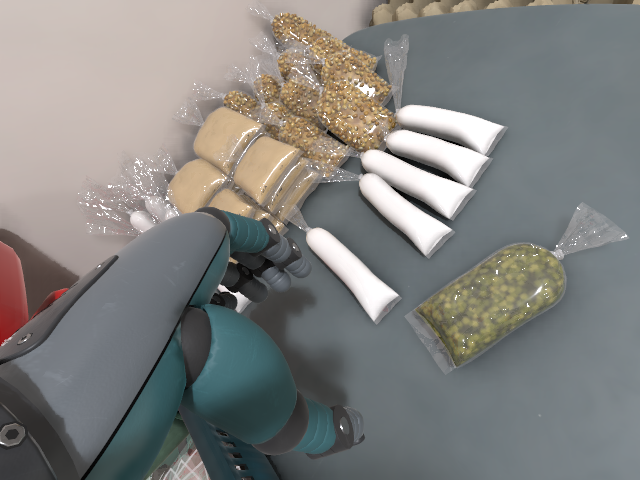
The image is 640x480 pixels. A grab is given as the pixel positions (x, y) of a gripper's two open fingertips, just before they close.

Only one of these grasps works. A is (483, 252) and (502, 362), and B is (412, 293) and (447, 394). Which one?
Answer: A

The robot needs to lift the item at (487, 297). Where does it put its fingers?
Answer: [[464, 267], [534, 341]]

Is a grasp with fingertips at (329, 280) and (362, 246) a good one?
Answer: Yes

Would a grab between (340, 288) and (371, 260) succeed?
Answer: Yes

